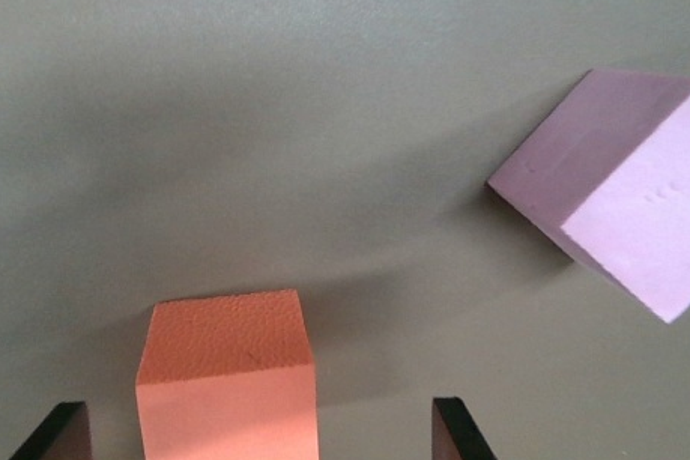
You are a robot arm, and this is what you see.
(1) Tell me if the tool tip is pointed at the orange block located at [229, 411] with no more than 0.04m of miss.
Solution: yes
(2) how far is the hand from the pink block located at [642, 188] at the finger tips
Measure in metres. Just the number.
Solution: 0.136
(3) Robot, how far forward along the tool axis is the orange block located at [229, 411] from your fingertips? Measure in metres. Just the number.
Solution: 0.035
